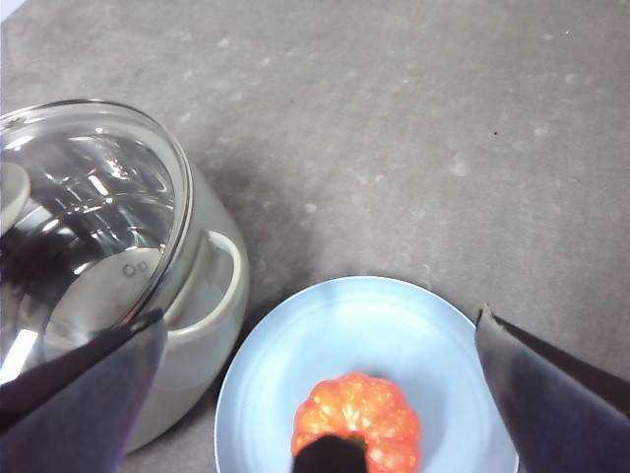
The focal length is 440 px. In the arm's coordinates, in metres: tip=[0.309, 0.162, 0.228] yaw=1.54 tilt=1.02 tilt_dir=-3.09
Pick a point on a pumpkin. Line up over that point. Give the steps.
Pumpkin: pixel (359, 418)
Spot straight below the gripper: (354, 440)
Error right in the picture ≈ 0.004 m
Error up in the picture ≈ 0.012 m
Picture right, in the arm's axes = (cos(yaw), sin(yaw)) = (cos(1.54), sin(1.54)) = (0.031, 1.000)
Picture up, in the arm's axes = (-sin(yaw), cos(yaw)) = (-1.000, 0.031)
Move = error right × picture right + error up × picture up = 0.004 × (0.031, 1.000) + 0.012 × (-1.000, 0.031) = (-0.012, 0.004) m
New position = tip + move = (0.309, 0.162) + (-0.012, 0.004) = (0.297, 0.166) m
Length of the move = √((-0.012)² + 0.004²) = 0.013 m
Lined up before moving (within 0.02 m)? 0.013 < 0.02, so yes
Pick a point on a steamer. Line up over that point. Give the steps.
Steamer: pixel (202, 324)
Spot straight below the gripper: (354, 440)
Error right in the picture ≈ -0.077 m
Error up in the picture ≈ 0.047 m
Picture right, in the arm's axes = (cos(yaw), sin(yaw)) = (cos(1.54), sin(1.54)) = (0.031, 1.000)
Picture up, in the arm's axes = (-sin(yaw), cos(yaw)) = (-1.000, 0.031)
Move = error right × picture right + error up × picture up = -0.077 × (0.031, 1.000) + 0.047 × (-1.000, 0.031) = (-0.049, -0.076) m
New position = tip + move = (0.309, 0.162) + (-0.049, -0.076) = (0.260, 0.086) m
Length of the move = √((-0.049)² + (-0.076)²) = 0.090 m
Lined up before moving (within 0.02 m)? 0.090 ≥ 0.02, so no
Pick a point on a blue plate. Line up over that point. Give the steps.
Blue plate: pixel (346, 324)
Spot straight below the gripper: (354, 440)
Error right in the picture ≈ -0.007 m
Error up in the picture ≈ 0.095 m
Picture right, in the arm's axes = (cos(yaw), sin(yaw)) = (cos(1.54), sin(1.54)) = (0.031, 1.000)
Picture up, in the arm's axes = (-sin(yaw), cos(yaw)) = (-1.000, 0.031)
Move = error right × picture right + error up × picture up = -0.007 × (0.031, 1.000) + 0.095 × (-1.000, 0.031) = (-0.095, -0.004) m
New position = tip + move = (0.309, 0.162) + (-0.095, -0.004) = (0.214, 0.158) m
Length of the move = √((-0.095)² + (-0.004)²) = 0.095 m
Lined up before moving (within 0.02 m)? 0.095 ≥ 0.02, so no
